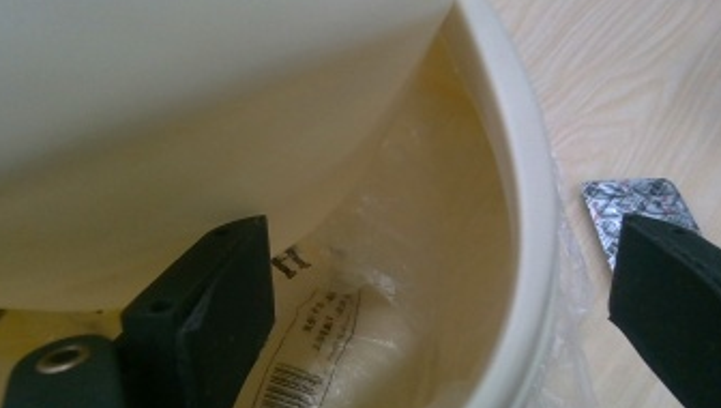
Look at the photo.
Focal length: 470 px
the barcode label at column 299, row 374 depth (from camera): 20.6 cm.
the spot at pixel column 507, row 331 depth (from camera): 7.4 cm.
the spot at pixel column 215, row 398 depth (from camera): 7.0 cm.
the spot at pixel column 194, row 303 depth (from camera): 7.0 cm.
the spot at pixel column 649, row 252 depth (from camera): 7.8 cm.
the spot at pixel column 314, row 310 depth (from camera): 21.9 cm.
